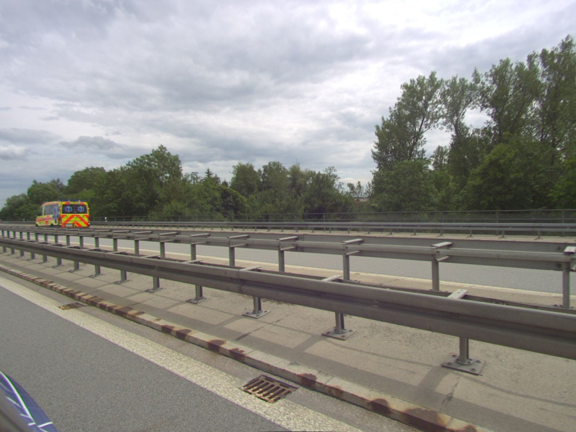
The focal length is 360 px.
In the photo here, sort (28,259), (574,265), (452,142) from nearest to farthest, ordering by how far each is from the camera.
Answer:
(574,265) → (28,259) → (452,142)

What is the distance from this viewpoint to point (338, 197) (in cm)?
7024

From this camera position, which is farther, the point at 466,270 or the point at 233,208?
the point at 233,208

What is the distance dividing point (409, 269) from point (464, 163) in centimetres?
5123

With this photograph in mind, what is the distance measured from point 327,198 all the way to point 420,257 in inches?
2556

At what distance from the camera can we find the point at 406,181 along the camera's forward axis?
128ft

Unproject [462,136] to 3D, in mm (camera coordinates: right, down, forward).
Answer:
(26523, -11694, 53667)

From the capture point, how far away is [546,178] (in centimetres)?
3237

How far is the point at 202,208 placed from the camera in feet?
182

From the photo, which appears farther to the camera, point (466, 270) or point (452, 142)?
point (452, 142)

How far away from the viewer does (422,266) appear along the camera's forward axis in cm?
726

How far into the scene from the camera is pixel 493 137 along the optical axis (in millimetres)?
53361

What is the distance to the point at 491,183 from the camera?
32.9 meters

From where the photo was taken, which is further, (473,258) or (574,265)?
(473,258)

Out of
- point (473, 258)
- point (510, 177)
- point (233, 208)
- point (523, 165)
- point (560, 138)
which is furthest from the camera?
point (233, 208)

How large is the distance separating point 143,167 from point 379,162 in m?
42.9

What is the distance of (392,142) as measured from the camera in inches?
2167

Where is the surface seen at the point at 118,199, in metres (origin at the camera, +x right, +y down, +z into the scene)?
(-30.40, -2.86, 65.93)

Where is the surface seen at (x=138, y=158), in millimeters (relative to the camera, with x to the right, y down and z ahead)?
(-27743, -10364, 67973)

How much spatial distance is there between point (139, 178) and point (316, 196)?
34130 mm

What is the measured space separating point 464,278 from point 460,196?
131ft

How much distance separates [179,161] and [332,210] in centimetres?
3483

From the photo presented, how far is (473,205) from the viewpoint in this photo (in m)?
35.1
